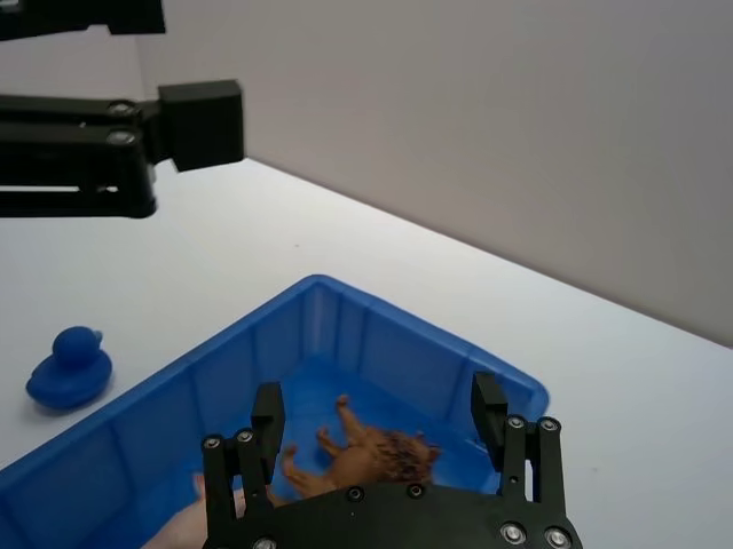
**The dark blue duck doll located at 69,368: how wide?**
4.1 centimeters

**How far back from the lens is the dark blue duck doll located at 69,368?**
29.6 centimeters

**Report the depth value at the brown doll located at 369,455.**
25.7 centimeters

